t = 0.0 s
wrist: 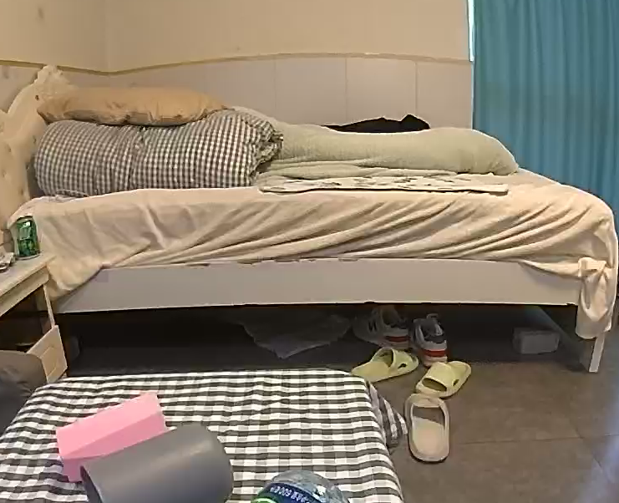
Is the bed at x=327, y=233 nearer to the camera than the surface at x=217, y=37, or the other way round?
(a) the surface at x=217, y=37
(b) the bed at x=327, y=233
(b)

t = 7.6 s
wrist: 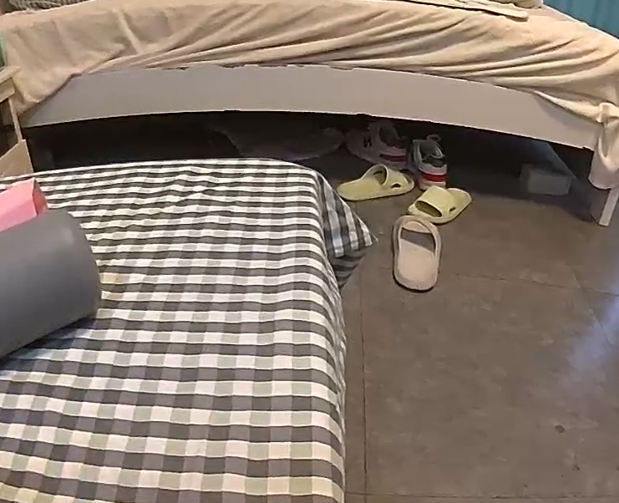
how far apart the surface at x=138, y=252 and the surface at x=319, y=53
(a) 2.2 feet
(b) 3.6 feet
(b)

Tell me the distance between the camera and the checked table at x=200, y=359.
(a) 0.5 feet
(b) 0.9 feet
(b)

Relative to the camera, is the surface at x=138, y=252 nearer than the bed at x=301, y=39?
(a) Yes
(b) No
(a)

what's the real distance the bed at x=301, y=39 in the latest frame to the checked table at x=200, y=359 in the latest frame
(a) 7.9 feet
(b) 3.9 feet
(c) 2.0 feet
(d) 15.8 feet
(b)

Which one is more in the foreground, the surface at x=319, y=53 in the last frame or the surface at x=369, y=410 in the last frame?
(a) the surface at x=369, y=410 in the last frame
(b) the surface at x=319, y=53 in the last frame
(a)

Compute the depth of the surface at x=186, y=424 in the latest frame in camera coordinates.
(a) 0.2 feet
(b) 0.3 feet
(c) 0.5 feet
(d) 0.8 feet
(d)

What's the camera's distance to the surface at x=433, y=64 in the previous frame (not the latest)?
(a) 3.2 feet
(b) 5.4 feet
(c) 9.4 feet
(c)

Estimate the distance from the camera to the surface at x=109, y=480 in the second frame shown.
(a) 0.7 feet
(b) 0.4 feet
(a)

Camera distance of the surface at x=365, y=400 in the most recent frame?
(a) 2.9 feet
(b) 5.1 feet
(a)

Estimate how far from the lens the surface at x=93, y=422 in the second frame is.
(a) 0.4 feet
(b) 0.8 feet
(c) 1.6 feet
(b)

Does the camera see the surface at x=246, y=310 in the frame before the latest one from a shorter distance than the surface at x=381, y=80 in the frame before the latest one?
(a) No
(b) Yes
(b)

